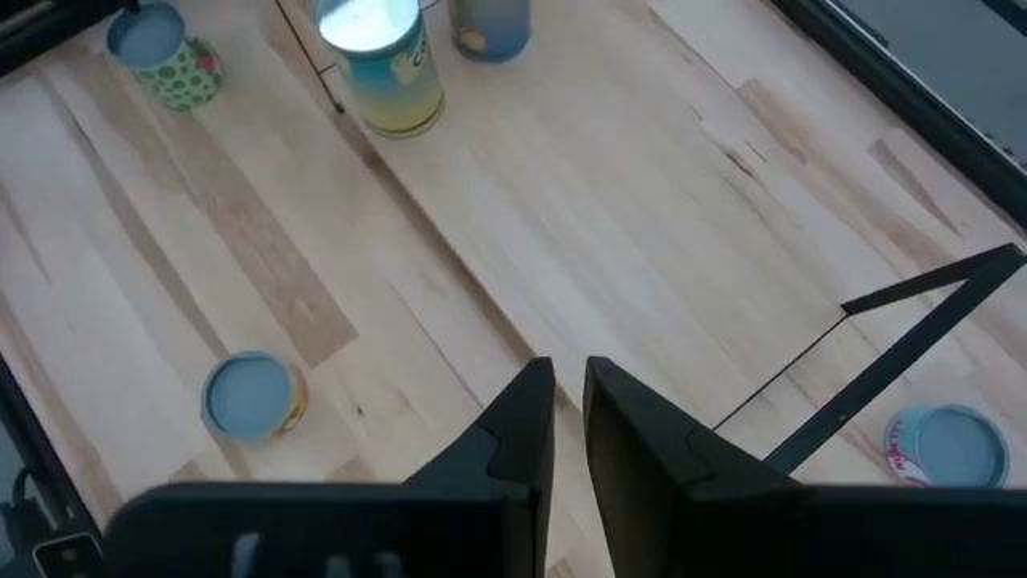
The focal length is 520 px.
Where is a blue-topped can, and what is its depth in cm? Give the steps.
Position in the image: (490, 23)
Edges: (451, 30), (530, 30)
Span in the image = 530 - 451 = 79 px
Physical span ≈ 6.3 cm
Distance = focal length · physical span / span in the image = 520 · 6.3 / 79 = 41.5 cm
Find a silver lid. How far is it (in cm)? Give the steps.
Position in the image: (361, 24)
Edges: (318, 26), (411, 26)
Span in the image = 411 - 318 = 93 px
Physical span ≈ 5.8 cm
Distance = focal length · physical span / span in the image = 520 · 5.8 / 93 = 32.4 cm
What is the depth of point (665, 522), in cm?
6.3
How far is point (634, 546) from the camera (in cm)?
7.5
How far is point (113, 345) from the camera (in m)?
0.416
